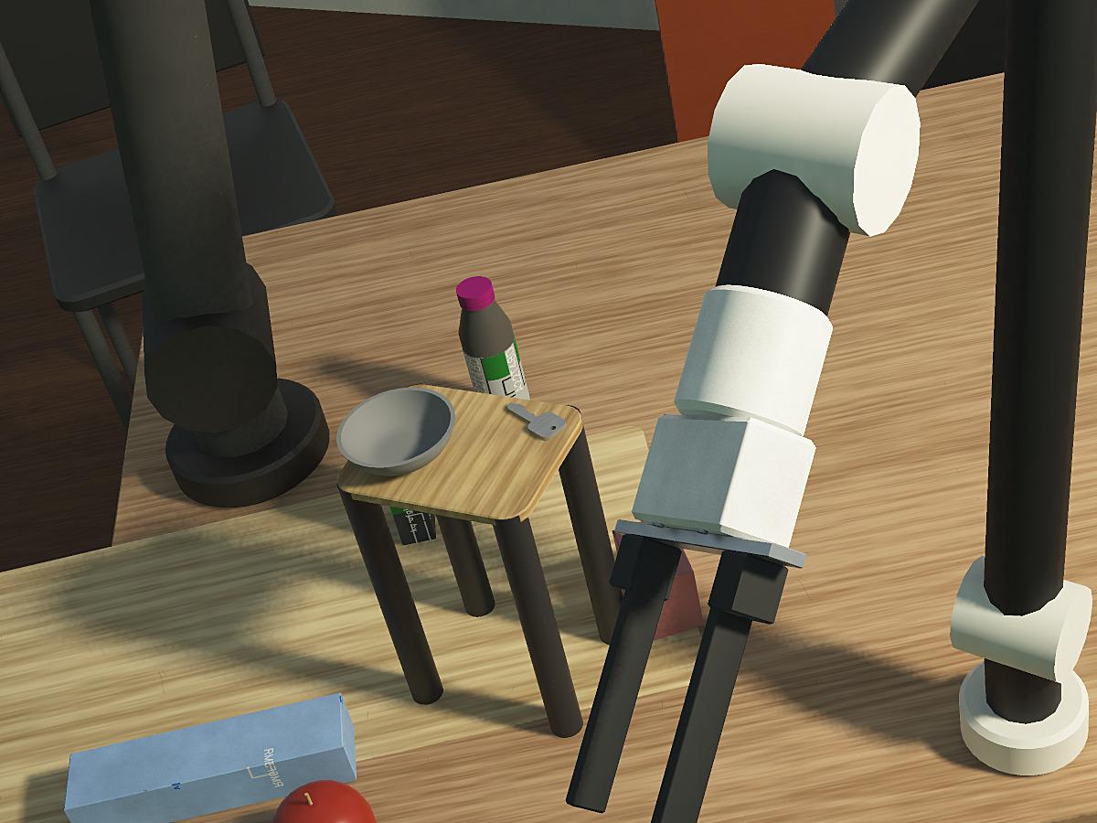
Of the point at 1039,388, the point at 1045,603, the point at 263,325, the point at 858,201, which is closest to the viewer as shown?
the point at 858,201

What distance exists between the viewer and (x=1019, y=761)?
1.124m

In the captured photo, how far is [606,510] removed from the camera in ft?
4.603

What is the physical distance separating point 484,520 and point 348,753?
0.765 ft

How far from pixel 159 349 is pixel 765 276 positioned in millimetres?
789

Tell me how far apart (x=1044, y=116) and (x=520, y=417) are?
0.418 meters

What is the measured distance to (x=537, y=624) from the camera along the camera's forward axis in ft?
3.799

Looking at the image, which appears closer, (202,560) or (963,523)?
(963,523)

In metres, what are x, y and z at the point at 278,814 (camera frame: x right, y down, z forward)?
(-0.178, 0.266, 1.153)

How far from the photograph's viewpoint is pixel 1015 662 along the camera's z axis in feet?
3.540

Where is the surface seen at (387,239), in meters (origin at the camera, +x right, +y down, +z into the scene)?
(-0.164, -0.175, 1.775)

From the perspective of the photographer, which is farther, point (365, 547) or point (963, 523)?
point (963, 523)

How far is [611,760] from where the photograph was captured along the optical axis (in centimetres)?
73.4

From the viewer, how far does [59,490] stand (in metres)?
2.982

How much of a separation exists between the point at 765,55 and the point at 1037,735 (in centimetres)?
206.5

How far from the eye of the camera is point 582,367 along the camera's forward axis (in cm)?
155.3

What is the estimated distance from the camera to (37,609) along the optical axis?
1441 millimetres
